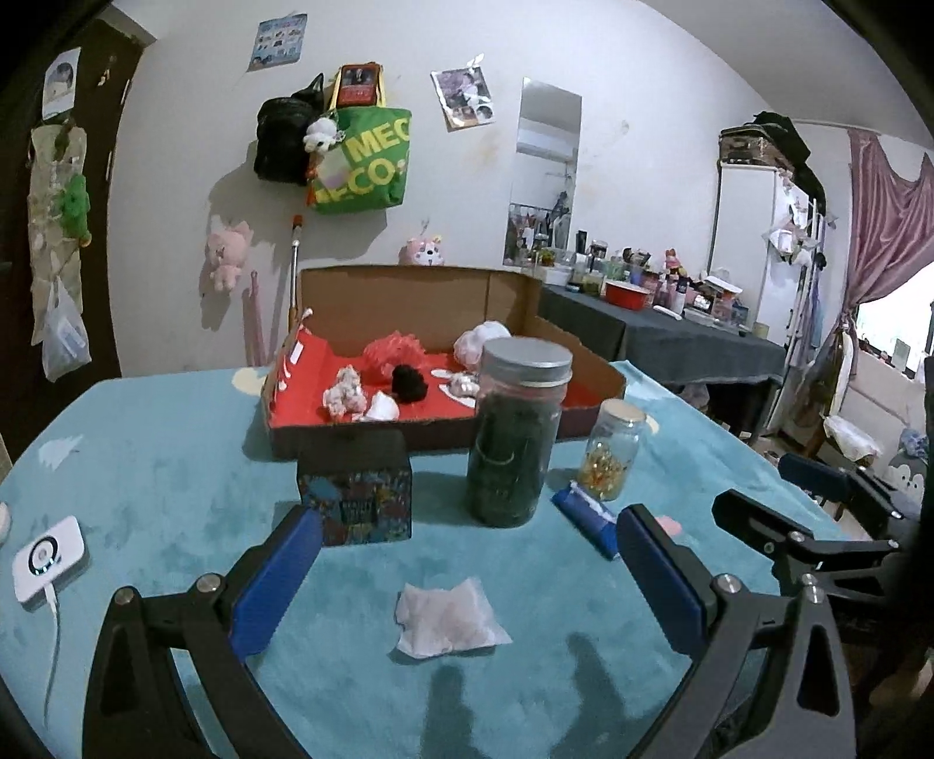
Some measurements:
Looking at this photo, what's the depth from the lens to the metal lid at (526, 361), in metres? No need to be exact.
0.20
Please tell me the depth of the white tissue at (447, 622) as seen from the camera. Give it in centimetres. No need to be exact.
16
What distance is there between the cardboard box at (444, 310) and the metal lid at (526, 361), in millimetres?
357
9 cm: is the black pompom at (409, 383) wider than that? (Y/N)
N.
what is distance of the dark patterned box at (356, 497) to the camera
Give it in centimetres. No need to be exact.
20
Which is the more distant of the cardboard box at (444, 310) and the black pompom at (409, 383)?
cardboard box
